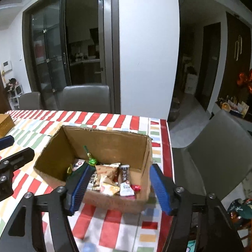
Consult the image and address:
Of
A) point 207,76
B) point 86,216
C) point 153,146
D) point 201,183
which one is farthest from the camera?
point 207,76

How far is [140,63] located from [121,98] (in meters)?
0.480

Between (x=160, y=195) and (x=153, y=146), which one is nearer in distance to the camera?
(x=160, y=195)

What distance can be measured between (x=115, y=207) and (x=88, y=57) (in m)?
3.925

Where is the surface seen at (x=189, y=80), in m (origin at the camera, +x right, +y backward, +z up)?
(1.745, -2.764, 1.269)

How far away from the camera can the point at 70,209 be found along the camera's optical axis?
58mm

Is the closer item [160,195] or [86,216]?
[160,195]

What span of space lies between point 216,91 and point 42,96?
3.216m

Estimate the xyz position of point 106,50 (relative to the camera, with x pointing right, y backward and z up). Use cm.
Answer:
(-22.2, -122.9, 92.3)

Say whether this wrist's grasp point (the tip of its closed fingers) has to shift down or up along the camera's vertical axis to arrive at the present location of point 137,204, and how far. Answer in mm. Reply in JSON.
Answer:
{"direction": "down", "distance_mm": 78}

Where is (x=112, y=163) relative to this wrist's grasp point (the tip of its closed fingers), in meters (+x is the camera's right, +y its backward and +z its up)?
(-0.034, -0.217, -0.068)

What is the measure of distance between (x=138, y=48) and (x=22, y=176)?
1.299 metres

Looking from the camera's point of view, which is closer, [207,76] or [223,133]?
[223,133]

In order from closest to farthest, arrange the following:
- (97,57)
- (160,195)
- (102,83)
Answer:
(160,195), (102,83), (97,57)

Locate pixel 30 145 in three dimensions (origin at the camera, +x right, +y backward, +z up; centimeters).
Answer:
(-44.2, -42.1, -8.2)

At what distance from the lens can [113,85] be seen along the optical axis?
1416mm

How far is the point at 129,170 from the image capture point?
1.133 ft

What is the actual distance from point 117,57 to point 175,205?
1296 mm

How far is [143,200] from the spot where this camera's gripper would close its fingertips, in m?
0.075

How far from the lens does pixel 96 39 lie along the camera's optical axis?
278.6cm

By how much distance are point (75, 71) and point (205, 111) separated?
350.4cm

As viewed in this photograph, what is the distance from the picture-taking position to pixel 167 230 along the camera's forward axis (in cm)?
19.8

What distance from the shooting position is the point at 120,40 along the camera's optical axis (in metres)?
0.979

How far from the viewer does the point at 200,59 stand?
235.2cm

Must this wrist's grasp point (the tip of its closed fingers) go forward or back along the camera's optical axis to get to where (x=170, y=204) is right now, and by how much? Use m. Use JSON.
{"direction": "back", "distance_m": 0.060}

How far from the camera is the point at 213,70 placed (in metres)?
1.899

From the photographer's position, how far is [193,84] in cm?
280.4
